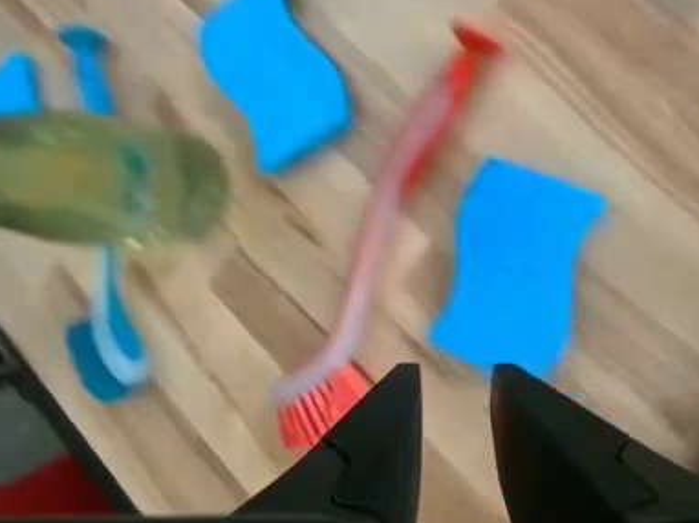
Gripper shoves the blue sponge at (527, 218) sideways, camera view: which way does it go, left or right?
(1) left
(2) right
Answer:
2
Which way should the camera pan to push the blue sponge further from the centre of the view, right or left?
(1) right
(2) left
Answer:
2
